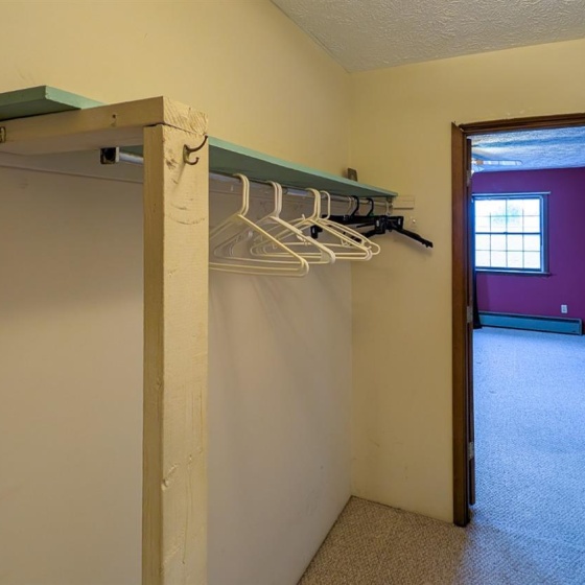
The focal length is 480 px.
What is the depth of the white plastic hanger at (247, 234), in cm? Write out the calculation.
Edges: (242, 174), (242, 273)
Real span: about 28.5 cm
Span in pixels = 273 - 174 = 99 px
Distance from the camera = focal length * real span / span in pixels = 480 * 28.5 / 99 = 138.2 cm
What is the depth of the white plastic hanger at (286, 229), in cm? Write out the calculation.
Edges: (252, 252), (334, 252)
Real span: about 23.7 cm
Span in pixels = 334 - 252 = 82 px
Distance from the camera = focal length * real span / span in pixels = 480 * 23.7 / 82 = 138.7 cm
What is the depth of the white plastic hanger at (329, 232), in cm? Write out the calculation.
Edges: (272, 183), (377, 254)
Real span: about 41.6 cm
Span in pixels = sqrt((377 - 272)^2 + (254 - 183)^2) = 127 px
Distance from the camera = focal length * real span / span in pixels = 480 * 41.6 / 127 = 157.2 cm
